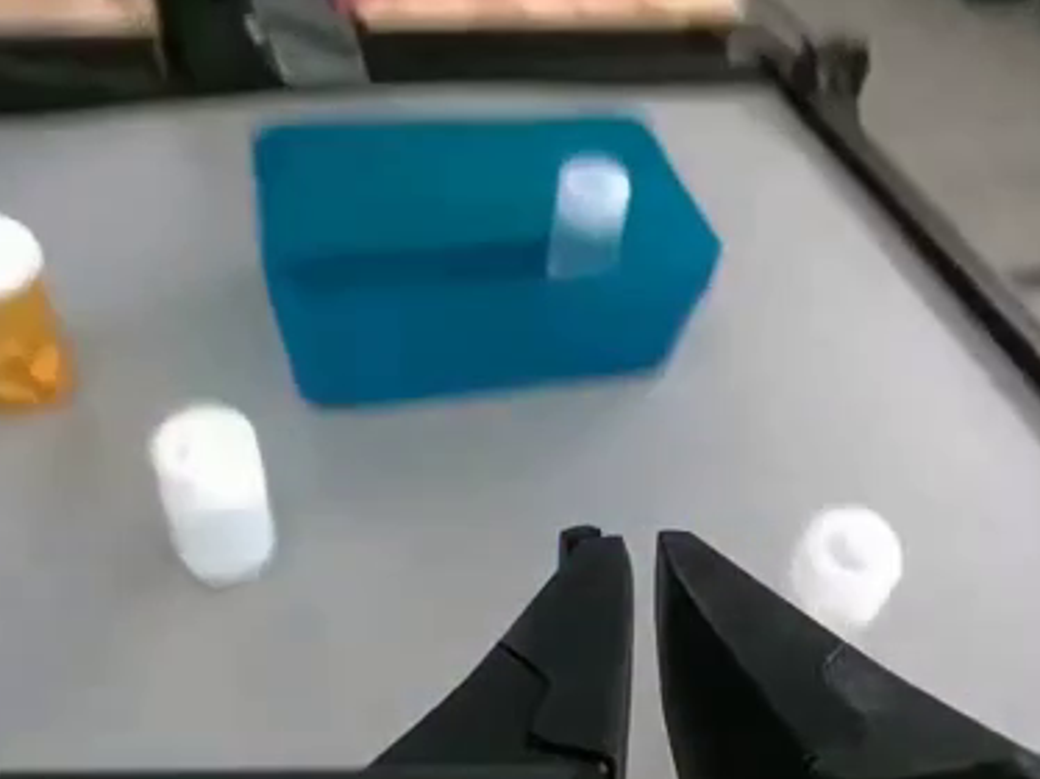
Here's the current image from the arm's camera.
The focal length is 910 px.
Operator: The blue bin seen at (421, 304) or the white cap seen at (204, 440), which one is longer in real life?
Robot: the blue bin
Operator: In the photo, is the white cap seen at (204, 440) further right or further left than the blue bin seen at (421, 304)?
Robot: left
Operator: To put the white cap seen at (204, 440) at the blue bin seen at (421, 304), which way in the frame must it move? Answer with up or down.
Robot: up
